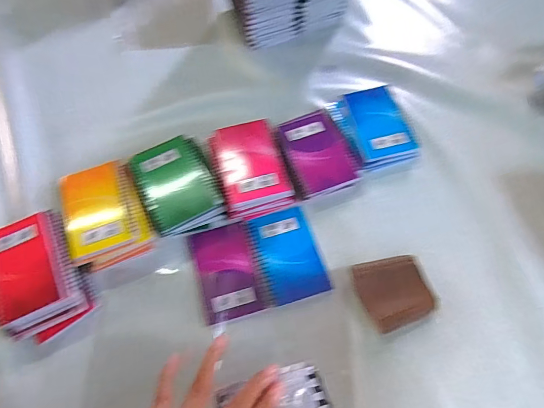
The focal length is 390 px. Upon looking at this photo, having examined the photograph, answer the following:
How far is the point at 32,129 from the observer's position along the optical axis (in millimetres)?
656

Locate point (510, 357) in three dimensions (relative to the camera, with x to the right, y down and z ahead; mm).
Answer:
(292, 189, 481)

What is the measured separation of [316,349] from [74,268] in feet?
1.061

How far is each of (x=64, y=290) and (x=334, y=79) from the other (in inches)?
20.89

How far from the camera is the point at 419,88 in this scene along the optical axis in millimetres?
662

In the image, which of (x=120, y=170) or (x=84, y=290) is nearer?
(x=84, y=290)

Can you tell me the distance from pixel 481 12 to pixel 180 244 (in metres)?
0.733

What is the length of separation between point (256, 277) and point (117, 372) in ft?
0.682

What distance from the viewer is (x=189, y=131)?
63.6 centimetres

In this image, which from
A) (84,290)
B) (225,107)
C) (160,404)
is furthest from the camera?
(225,107)

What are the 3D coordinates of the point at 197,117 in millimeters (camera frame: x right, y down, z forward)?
(-127, -147, 652)

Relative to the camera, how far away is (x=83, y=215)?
52.2cm

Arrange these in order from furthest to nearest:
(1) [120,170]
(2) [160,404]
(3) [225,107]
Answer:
(3) [225,107] > (1) [120,170] > (2) [160,404]

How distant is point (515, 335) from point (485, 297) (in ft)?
0.176

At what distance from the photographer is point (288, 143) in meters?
0.596

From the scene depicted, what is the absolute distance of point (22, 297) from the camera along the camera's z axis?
462mm

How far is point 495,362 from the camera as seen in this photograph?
1.569ft

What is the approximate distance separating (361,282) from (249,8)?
478mm

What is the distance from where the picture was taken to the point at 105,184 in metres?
0.543

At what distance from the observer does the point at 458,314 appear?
498 millimetres

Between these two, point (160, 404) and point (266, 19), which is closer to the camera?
point (160, 404)

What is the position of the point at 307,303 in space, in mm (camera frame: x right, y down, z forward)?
(47, 131, 511)
